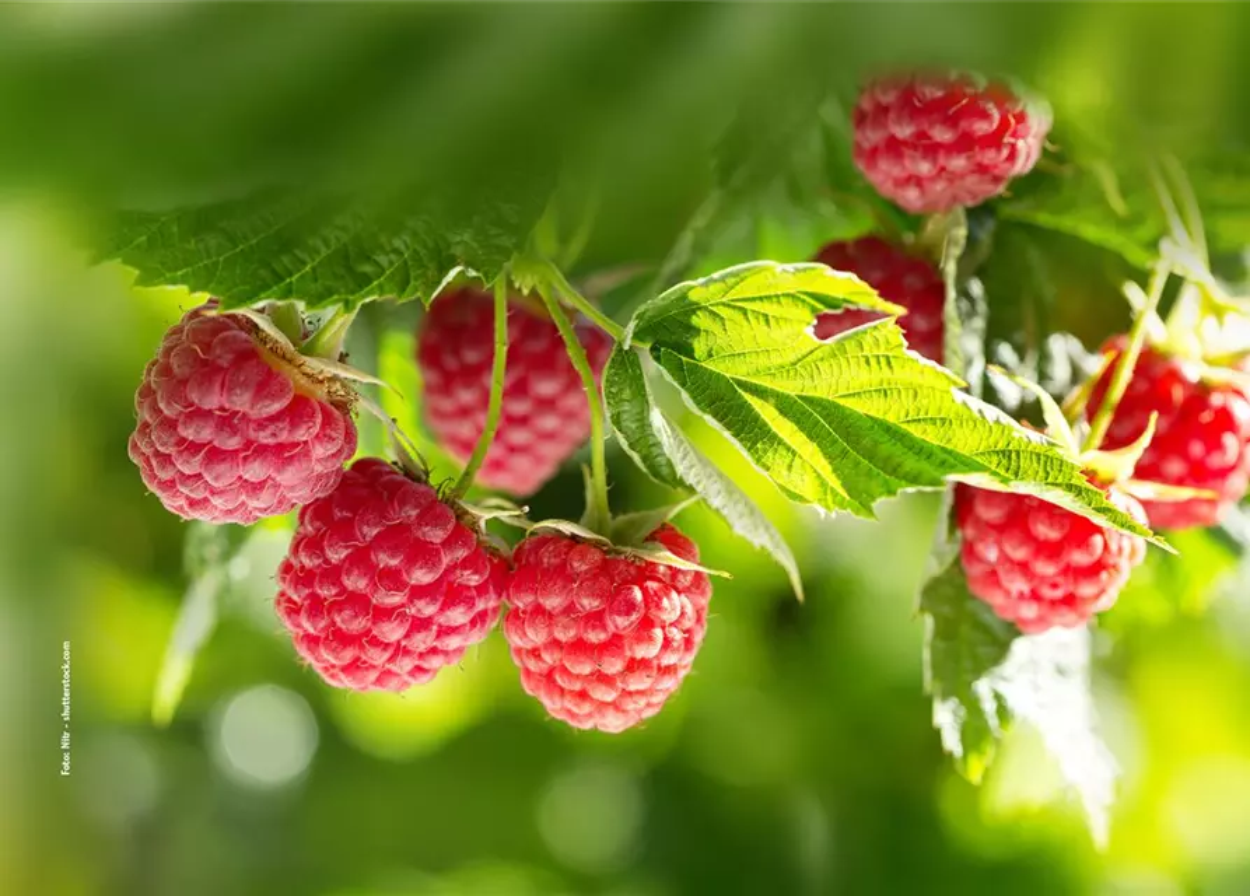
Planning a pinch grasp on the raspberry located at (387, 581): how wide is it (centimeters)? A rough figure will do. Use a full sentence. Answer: The span of the raspberry located at (387, 581) from edge to edge is 2 cm.
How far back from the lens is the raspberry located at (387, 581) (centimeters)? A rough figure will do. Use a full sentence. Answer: In this image, the depth of the raspberry located at (387, 581) is roughly 19 cm.
